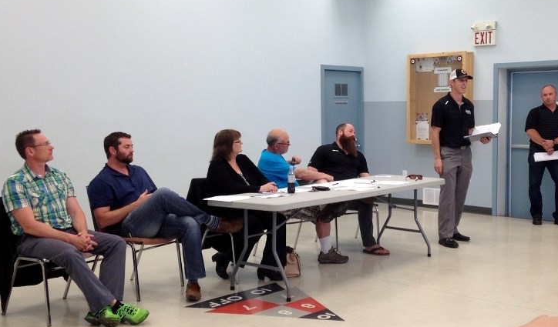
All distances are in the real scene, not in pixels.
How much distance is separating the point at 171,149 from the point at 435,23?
3.66 meters

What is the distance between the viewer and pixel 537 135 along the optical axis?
7356 mm

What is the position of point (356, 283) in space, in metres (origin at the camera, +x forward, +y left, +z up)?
(5.00, -0.56, -0.88)

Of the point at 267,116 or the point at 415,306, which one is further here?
the point at 267,116

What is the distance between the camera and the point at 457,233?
6.51 meters

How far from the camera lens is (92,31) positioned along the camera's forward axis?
638 centimetres

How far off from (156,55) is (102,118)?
873mm

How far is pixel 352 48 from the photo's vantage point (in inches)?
355

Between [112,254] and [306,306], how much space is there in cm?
127

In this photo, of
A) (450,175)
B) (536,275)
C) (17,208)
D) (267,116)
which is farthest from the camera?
(267,116)

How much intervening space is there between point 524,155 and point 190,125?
150 inches

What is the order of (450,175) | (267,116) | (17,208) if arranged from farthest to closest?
(267,116) > (450,175) > (17,208)

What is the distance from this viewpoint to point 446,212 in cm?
632

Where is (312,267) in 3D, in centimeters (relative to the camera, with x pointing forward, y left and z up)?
(553, -27, -84)

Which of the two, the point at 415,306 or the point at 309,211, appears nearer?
the point at 415,306

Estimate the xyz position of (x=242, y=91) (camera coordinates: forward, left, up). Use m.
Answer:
(7.66, 0.41, 0.81)

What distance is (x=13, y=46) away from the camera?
5.87 m

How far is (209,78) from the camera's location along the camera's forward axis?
24.1ft

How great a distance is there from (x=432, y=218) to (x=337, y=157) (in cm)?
225

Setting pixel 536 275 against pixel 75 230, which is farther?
pixel 536 275

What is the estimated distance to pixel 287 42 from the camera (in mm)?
8139

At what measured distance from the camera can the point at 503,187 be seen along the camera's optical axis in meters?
8.07

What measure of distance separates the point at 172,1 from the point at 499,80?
379cm
